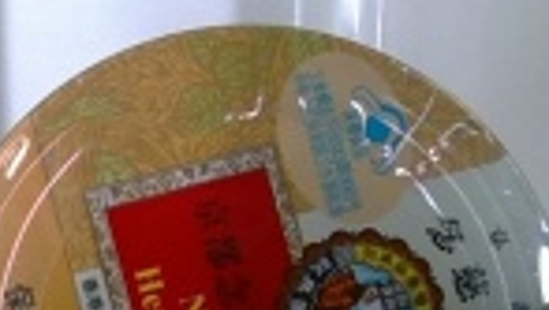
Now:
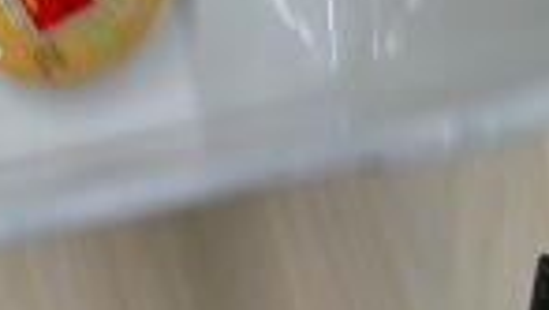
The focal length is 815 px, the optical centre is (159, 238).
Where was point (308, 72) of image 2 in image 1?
hidden
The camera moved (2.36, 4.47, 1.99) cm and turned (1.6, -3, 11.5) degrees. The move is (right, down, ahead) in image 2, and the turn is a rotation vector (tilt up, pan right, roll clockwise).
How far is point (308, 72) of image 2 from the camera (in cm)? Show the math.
In image 1: hidden, so can't triangulate
Depth ≈ 25.9 cm
